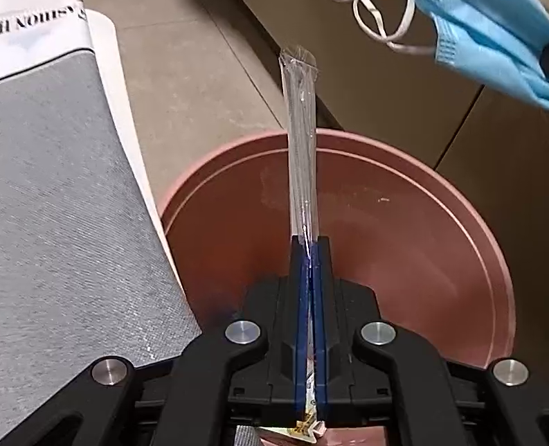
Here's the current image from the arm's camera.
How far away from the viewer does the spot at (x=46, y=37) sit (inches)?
11.0 in

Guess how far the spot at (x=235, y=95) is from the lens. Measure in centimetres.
77.0 cm

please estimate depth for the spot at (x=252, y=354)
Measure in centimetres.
8.1 cm

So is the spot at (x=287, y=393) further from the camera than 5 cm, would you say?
yes

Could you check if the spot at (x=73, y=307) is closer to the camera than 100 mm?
no

